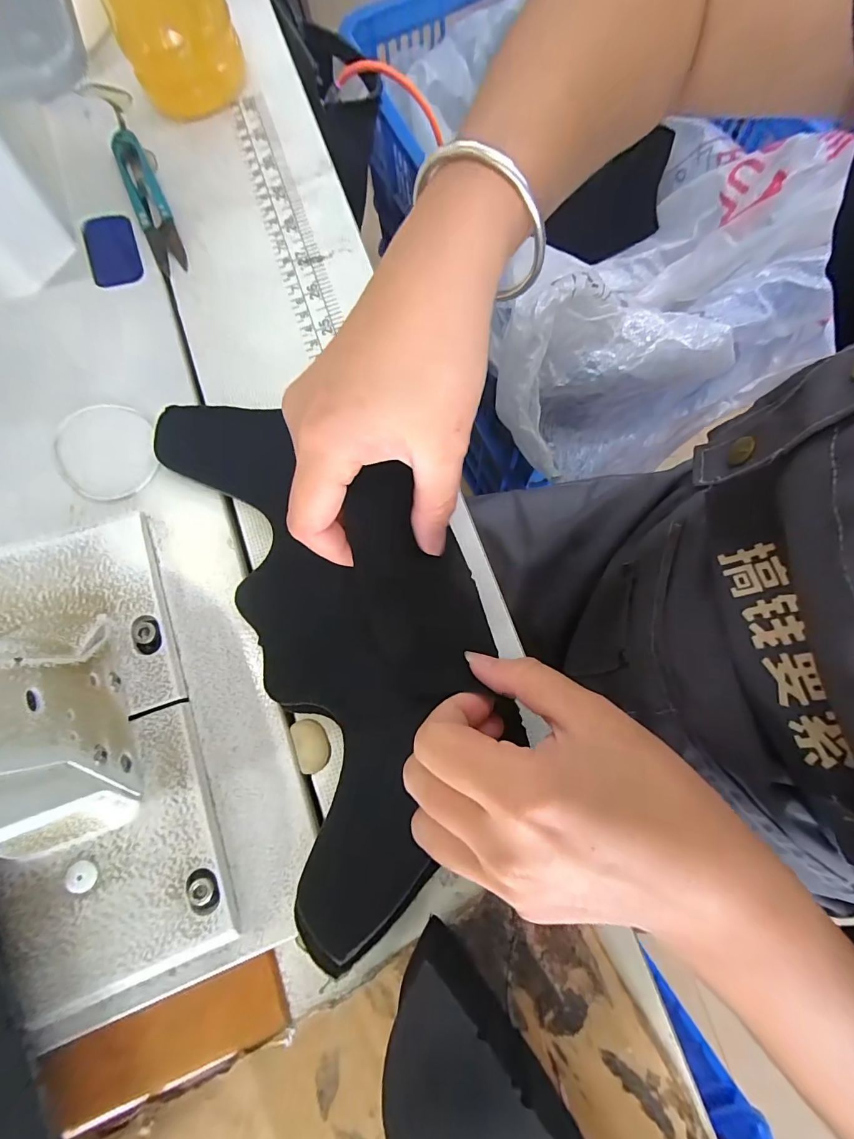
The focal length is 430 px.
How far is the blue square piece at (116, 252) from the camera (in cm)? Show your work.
Edges: (103, 215), (121, 286)
True size ≈ 4.4 cm
Apparent size = √((121 − 103)² + (286 − 215)²) = 73 px
Depth = focal length × true size / apparent size = 430 × 4.4 / 73 = 25.9 cm
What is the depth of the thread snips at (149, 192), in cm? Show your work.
Edges: (125, 126), (184, 270)
True size ≈ 9.6 cm
Apparent size = √((184 − 125)² + (270 − 126)²) = 156 px
Depth = focal length × true size / apparent size = 430 × 9.6 / 156 = 26.5 cm
